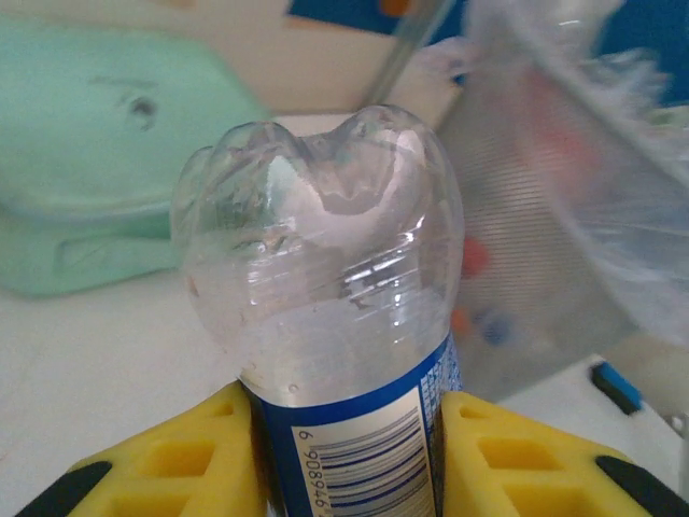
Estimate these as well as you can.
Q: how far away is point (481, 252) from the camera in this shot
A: Approx. 31.0 centimeters
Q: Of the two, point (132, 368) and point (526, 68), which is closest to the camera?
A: Point (526, 68)
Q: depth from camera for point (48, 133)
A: Approx. 28.1 centimeters
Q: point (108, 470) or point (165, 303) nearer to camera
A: Point (108, 470)
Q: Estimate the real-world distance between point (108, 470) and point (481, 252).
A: Approx. 28.4 centimeters
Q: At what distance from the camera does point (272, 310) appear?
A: Approx. 7.8 centimeters
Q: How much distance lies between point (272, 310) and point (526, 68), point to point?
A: Approx. 22.7 centimeters
